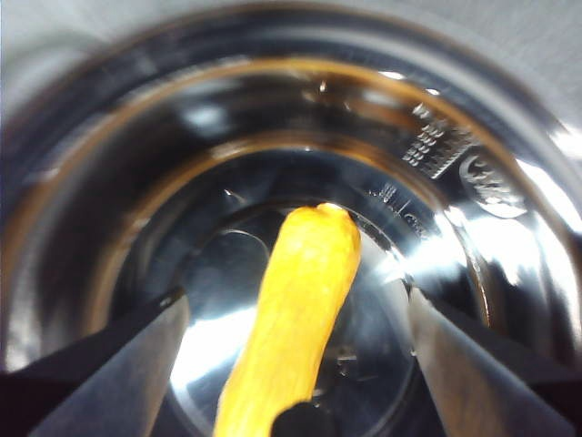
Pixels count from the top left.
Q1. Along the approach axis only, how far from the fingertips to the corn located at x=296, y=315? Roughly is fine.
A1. About 2 cm

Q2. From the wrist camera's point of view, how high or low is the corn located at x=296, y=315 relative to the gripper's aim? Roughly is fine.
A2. 2 cm down

